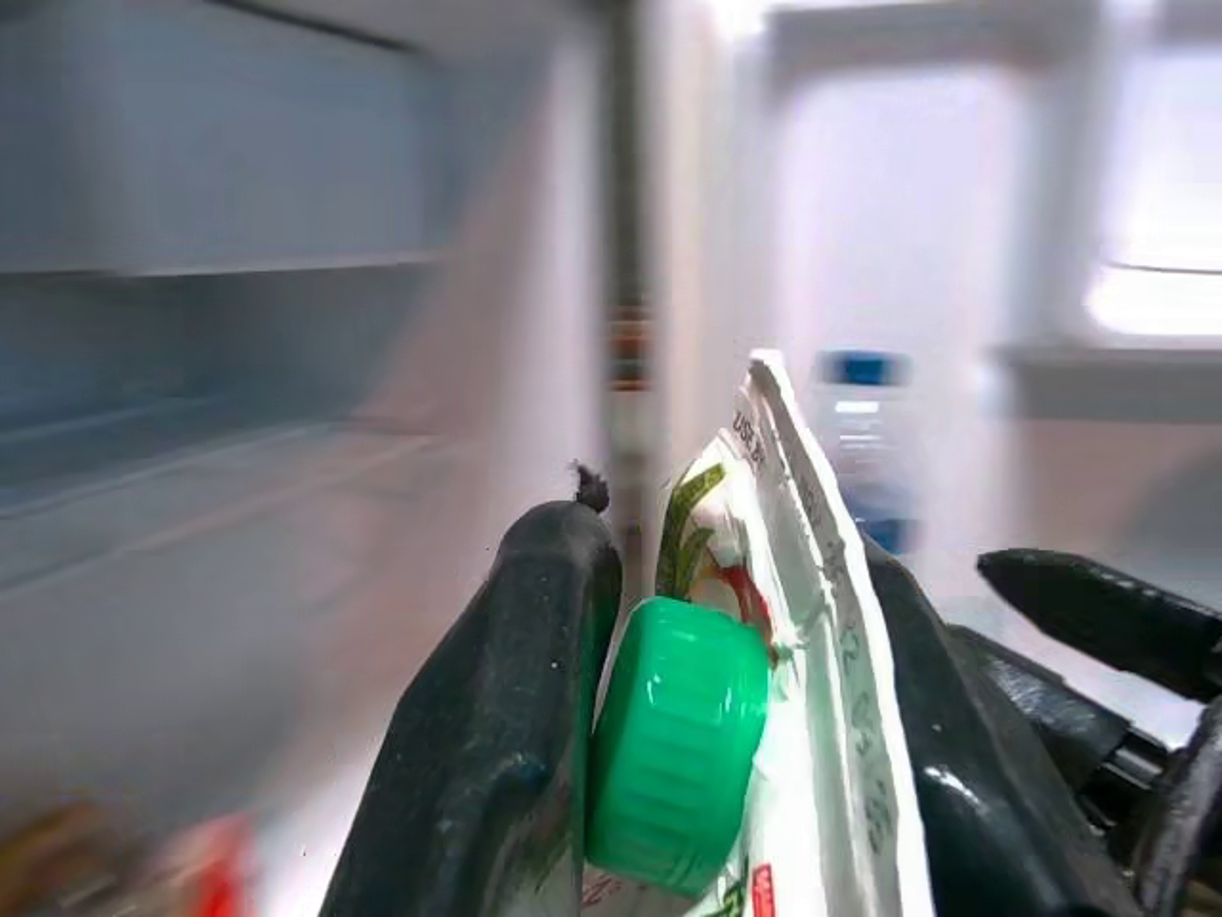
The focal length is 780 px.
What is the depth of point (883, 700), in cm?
6.4
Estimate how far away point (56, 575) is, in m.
0.359
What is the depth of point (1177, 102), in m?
0.311
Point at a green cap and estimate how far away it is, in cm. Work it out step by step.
Pixel: (684, 707)
Edges: (643, 879), (707, 607)
Apparent span = √((707 − 643)² + (879 − 607)²) = 279 px
Actual span ≈ 2.6 cm
Distance = focal length × actual span ÷ apparent span = 780 × 2.6 ÷ 279 = 7.3 cm
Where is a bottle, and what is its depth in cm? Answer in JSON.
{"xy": [860, 402], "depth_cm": 33.5}
